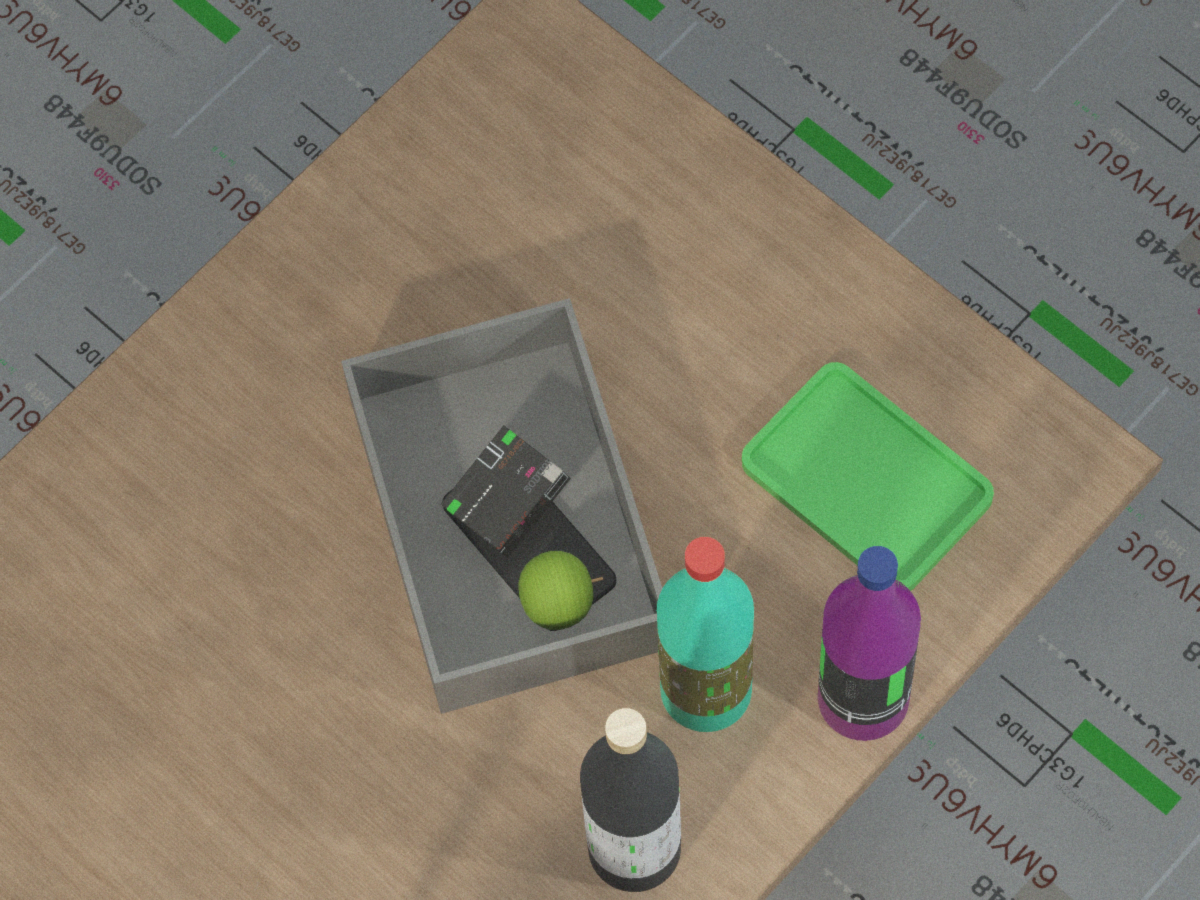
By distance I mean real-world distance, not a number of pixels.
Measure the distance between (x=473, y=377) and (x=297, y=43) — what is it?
126.1 cm

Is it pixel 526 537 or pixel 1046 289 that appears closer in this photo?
pixel 526 537

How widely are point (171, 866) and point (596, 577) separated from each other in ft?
1.392

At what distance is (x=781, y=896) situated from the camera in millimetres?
3874

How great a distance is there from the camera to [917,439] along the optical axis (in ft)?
10.172

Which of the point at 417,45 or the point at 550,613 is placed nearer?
the point at 550,613

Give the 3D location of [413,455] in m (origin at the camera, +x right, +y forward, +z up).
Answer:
(-0.159, 3.109, -0.005)

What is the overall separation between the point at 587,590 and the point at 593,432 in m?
0.176

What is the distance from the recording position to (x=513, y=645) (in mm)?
3038

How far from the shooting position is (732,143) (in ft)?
10.567

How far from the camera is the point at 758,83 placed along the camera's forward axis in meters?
4.260

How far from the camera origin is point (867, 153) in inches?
166.12

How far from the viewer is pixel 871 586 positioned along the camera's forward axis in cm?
274.0

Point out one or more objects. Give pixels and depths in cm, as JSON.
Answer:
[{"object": "box", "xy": [505, 491], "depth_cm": 304.1}]

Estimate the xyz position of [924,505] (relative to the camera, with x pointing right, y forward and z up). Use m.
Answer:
(0.274, 3.076, -0.047)

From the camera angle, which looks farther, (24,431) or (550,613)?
(24,431)

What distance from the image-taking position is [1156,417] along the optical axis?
13.379 ft

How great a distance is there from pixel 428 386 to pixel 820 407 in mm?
337
